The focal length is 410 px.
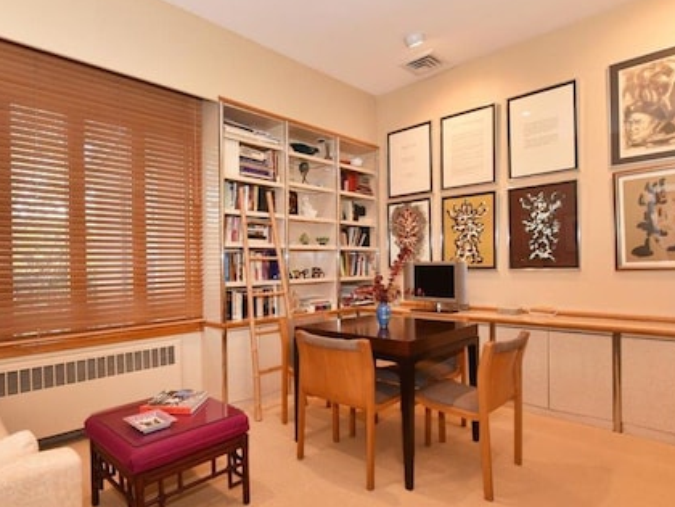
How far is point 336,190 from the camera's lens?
4398mm

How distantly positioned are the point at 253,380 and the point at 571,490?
2270mm

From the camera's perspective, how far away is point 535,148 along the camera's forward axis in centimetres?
384

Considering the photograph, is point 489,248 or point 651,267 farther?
point 489,248

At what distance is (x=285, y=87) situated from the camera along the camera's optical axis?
12.9ft

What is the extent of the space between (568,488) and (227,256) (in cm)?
275

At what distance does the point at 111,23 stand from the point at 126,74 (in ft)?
1.10

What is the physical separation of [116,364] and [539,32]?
4.43 m

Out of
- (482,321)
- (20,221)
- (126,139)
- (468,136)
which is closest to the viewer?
(20,221)

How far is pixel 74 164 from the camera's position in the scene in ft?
8.76

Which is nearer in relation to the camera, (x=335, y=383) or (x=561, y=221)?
(x=335, y=383)

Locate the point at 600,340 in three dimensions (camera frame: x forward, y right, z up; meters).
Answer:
(3.19, 1.88, -0.63)

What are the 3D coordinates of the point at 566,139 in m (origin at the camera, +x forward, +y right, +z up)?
(3.68, 1.89, 0.95)

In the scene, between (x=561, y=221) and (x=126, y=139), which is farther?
(x=561, y=221)

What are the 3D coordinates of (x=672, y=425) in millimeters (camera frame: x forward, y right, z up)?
(2927, 2177, -1134)

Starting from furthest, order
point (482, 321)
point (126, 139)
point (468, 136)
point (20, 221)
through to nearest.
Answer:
point (468, 136)
point (482, 321)
point (126, 139)
point (20, 221)

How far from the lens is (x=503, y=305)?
4037mm

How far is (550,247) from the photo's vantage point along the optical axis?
3755 millimetres

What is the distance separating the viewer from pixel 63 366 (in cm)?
258

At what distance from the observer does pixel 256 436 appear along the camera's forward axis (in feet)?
9.45

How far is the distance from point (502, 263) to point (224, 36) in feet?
10.5

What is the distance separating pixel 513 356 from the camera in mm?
2460

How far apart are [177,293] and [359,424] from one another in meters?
1.77
